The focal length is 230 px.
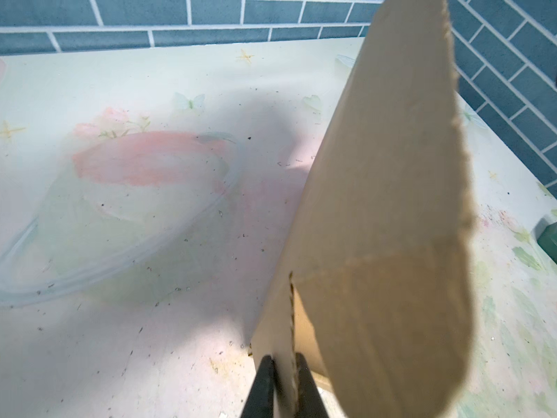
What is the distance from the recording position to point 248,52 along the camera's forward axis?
43.7 centimetres

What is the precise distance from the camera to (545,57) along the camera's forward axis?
48.6cm

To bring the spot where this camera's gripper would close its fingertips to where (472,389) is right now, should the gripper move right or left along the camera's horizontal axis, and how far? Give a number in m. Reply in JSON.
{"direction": "right", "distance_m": 0.221}

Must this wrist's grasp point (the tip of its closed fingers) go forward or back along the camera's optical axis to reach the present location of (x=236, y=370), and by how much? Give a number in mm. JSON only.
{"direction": "forward", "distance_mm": 117}

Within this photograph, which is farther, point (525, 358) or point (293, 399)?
point (525, 358)

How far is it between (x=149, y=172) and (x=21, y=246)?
0.13 m

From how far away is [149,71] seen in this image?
35.7 cm

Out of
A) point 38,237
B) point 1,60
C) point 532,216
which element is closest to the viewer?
point 38,237

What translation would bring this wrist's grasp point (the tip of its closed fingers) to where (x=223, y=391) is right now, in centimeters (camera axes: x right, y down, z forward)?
(-4.9, 9.3, 10.7)

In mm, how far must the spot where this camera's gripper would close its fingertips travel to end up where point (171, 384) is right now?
160

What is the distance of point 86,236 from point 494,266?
527mm

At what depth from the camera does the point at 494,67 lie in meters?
0.55

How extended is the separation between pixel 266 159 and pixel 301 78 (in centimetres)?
19.5

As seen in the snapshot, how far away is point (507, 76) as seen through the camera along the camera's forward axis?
54.0 centimetres

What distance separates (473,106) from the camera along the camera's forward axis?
0.60 meters

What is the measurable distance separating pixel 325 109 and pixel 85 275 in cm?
39.2

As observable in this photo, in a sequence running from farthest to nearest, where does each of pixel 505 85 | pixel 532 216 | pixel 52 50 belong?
pixel 505 85 → pixel 532 216 → pixel 52 50

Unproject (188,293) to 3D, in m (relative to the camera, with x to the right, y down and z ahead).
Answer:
(-0.090, 0.079, 0.228)

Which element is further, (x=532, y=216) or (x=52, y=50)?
(x=532, y=216)

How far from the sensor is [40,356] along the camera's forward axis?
18.2cm

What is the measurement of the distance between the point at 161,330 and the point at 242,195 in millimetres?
159

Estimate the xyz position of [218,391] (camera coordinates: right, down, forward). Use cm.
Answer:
(-5.3, 15.0, 19.6)

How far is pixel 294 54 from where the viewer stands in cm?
47.0

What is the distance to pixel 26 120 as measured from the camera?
0.913ft

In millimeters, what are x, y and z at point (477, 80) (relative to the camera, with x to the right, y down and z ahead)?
(480, -285, 584)

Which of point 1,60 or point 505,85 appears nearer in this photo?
point 1,60

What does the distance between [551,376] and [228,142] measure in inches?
20.01
